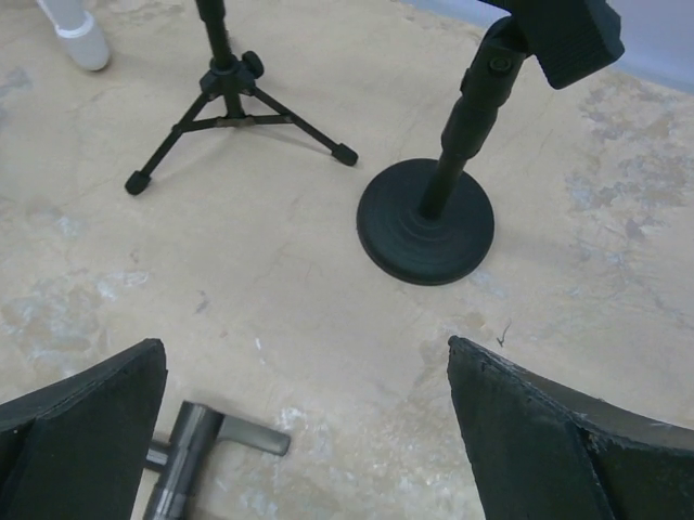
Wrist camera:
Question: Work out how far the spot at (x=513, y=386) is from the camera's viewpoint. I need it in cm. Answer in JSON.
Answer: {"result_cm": 10}

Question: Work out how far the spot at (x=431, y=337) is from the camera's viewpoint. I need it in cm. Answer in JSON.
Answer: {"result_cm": 36}

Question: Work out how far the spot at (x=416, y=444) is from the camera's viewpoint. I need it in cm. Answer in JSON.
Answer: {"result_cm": 33}

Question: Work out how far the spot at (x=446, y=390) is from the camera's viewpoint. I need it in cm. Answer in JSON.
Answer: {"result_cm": 35}

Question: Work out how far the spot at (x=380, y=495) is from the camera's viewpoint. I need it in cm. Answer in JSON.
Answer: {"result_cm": 32}

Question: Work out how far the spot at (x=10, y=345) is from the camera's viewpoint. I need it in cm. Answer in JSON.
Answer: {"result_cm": 34}

